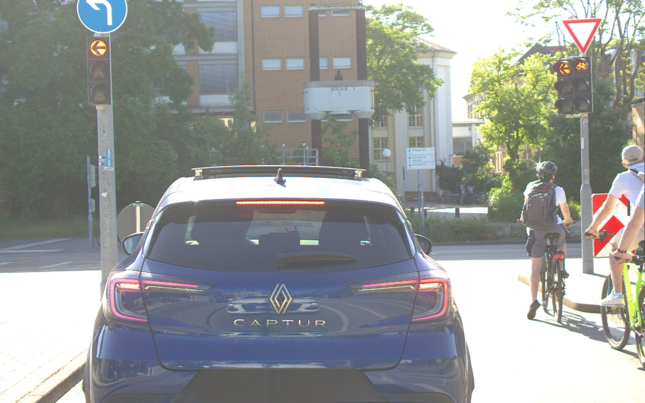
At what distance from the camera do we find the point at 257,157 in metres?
41.0

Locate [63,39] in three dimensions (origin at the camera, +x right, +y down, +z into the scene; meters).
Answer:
(-11.17, -6.81, 50.03)

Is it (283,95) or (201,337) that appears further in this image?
(283,95)

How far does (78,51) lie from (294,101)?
1156 inches

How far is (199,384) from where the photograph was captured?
4849mm

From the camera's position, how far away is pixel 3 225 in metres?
53.3

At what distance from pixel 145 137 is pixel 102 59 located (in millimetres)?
4485

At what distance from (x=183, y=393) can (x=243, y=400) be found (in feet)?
0.89

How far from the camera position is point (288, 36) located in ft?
261

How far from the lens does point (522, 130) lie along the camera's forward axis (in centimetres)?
7651

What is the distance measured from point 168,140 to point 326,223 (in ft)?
164

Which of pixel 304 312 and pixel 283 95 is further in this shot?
pixel 283 95

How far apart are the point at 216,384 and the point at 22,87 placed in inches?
2384

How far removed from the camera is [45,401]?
762 centimetres

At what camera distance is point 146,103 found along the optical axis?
174 feet

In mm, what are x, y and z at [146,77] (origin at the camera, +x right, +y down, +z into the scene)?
(-8086, -5526, 53527)

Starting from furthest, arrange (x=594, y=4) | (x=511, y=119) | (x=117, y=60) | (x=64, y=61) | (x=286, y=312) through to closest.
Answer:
(x=511, y=119)
(x=594, y=4)
(x=117, y=60)
(x=64, y=61)
(x=286, y=312)

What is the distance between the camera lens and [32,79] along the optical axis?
1995 inches

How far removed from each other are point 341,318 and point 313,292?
164 mm

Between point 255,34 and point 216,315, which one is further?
point 255,34

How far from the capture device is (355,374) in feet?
15.9

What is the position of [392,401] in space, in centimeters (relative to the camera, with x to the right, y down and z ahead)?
(31, 86, 489)

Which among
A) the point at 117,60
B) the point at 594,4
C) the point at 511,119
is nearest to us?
the point at 117,60
